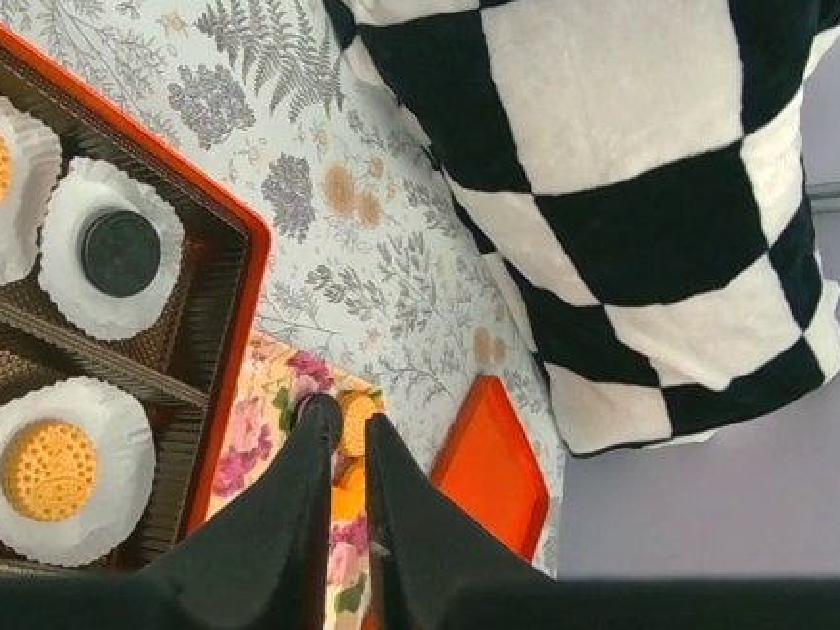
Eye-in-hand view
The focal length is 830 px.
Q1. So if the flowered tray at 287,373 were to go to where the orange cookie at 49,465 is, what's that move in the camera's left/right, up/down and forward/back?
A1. left 10.0 centimeters, down 3.3 centimeters, back 16.8 centimeters

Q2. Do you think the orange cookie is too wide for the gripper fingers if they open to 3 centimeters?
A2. yes

